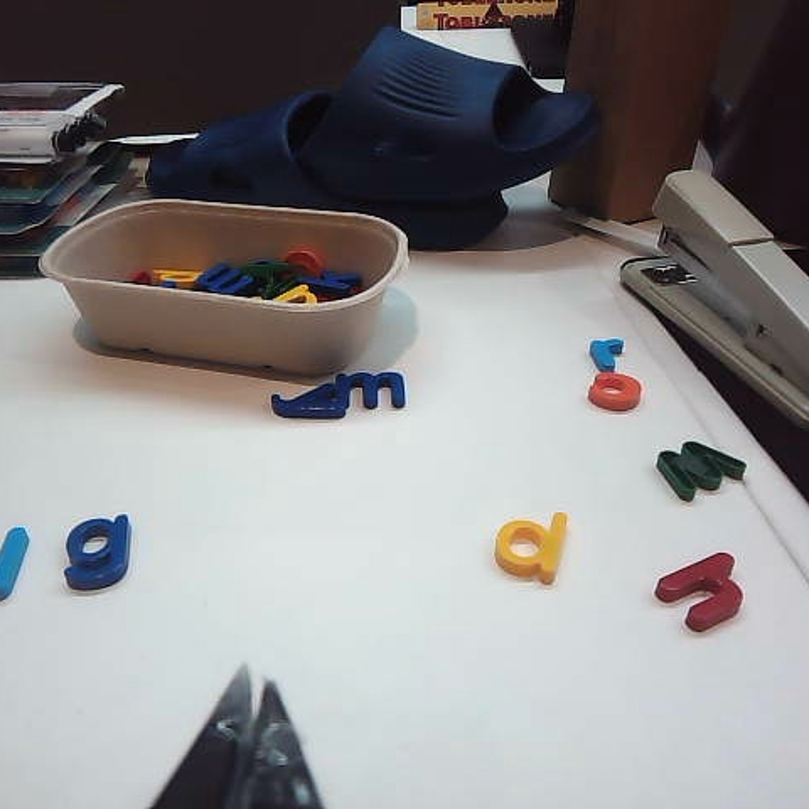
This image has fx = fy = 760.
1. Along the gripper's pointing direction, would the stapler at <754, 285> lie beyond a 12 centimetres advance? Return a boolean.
true
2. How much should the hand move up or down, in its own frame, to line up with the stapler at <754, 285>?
5.9 centimetres down
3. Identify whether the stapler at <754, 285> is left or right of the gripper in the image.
right
